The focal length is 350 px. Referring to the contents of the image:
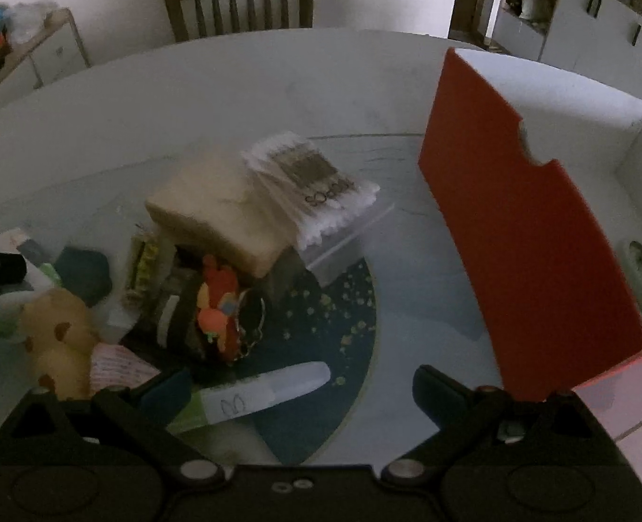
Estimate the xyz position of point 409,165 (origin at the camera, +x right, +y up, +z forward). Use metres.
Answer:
(0.075, 0.081, 0.286)

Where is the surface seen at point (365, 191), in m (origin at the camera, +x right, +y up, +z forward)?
(0.026, 0.042, 0.206)

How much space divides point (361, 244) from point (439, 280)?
5.8 cm

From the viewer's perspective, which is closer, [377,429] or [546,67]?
[377,429]

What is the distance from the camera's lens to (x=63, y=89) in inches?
15.82

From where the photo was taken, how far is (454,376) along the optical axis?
19.0 cm

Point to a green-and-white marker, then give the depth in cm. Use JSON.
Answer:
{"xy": [260, 396], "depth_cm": 17.2}

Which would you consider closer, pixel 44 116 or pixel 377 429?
pixel 377 429

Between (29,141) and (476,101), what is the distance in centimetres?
50.5

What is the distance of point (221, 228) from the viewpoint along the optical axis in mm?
201

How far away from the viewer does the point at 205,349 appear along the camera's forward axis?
17.1 cm

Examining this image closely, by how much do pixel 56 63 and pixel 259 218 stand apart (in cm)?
107.6

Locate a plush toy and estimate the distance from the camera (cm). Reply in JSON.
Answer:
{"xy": [57, 336], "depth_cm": 14.4}

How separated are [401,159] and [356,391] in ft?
0.645

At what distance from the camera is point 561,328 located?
13.7 centimetres

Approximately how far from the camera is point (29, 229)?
9.62 inches

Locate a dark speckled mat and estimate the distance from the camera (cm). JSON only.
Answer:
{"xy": [350, 303], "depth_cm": 21.3}

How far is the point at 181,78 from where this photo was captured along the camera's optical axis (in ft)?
1.231

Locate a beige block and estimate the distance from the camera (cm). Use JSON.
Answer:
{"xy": [216, 213], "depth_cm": 20.9}

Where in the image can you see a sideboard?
(29, 53)

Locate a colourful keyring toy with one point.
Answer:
(216, 307)

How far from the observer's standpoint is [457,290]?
0.727 ft
